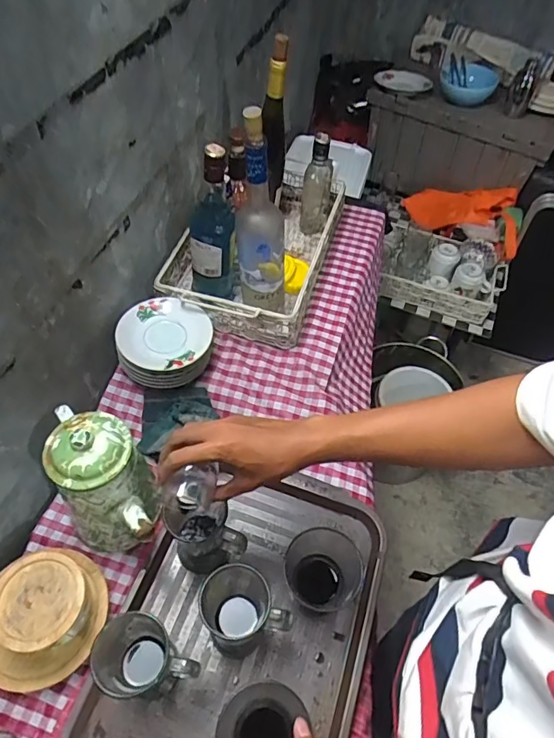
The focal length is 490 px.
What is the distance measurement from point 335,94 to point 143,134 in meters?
1.228

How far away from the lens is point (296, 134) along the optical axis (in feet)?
5.137

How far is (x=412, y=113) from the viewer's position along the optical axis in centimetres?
150.2

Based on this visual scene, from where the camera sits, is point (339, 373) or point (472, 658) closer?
point (472, 658)

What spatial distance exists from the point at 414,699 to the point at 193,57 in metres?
0.913

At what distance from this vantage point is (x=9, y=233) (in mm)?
528

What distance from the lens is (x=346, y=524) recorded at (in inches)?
27.91

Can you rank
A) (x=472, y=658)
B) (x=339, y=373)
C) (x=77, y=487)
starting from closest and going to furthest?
(x=472, y=658)
(x=77, y=487)
(x=339, y=373)

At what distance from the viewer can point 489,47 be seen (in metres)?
1.550

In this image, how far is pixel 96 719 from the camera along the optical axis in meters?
0.569

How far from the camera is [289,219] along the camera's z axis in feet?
3.527

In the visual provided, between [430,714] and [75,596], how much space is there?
1.252ft

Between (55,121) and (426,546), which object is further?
(426,546)

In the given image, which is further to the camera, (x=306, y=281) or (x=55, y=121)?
(x=306, y=281)

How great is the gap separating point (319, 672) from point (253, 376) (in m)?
0.433

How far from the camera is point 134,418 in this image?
0.794 m

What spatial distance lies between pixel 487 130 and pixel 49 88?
53.90 inches

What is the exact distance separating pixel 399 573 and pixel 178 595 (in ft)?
3.005

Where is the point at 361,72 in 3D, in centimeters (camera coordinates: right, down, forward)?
(29.0, -102.1, 168.2)

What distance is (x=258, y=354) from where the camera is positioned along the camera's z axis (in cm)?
85.0

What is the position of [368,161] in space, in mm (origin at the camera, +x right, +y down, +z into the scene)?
(279, -636, 1496)

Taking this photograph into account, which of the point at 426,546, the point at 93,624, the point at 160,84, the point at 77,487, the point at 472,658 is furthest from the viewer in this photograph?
the point at 426,546

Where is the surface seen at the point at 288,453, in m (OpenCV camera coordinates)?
(0.011, 0.081, 0.470)
